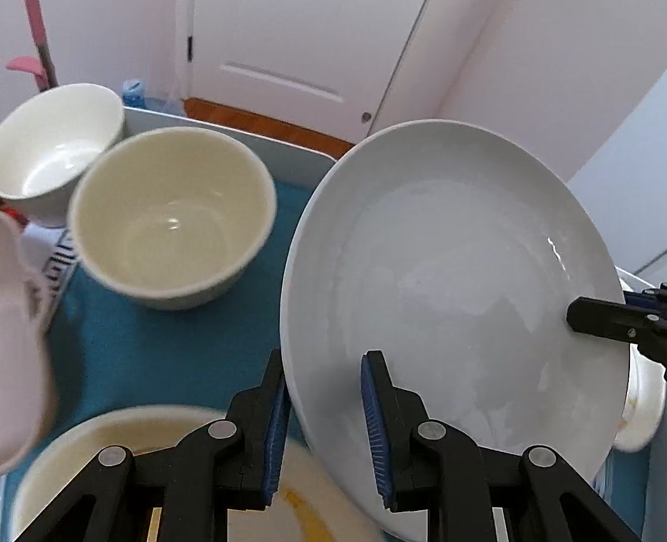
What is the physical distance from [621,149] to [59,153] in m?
0.572

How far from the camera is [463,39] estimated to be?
34.55 inches

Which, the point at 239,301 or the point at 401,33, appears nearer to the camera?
the point at 239,301

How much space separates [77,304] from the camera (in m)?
0.176

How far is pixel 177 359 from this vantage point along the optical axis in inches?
7.05

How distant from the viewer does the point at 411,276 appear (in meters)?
0.135

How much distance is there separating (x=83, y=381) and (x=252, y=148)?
0.174 m

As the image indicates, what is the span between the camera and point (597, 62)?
0.345 meters

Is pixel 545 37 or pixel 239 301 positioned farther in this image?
pixel 545 37

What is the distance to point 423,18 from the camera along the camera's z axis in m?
0.847

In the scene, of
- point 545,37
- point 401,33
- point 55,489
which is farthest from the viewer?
point 401,33

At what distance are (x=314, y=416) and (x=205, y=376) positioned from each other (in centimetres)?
10.2

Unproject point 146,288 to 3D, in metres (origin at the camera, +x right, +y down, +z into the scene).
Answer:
(-0.105, 0.009, 0.188)

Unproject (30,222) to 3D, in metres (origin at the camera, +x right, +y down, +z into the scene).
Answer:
(-0.208, -0.034, 0.187)

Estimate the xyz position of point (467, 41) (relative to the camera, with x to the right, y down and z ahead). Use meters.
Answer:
(0.396, -0.675, 0.879)

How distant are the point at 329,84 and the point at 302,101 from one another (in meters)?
0.125

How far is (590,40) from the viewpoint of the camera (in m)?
0.357

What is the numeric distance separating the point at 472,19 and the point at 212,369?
3.584ft

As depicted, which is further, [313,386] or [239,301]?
[239,301]

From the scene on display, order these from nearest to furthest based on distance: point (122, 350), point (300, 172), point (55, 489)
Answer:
1. point (55, 489)
2. point (122, 350)
3. point (300, 172)

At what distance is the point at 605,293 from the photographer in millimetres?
145

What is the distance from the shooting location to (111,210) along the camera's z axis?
0.173 metres

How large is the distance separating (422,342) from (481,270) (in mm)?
41
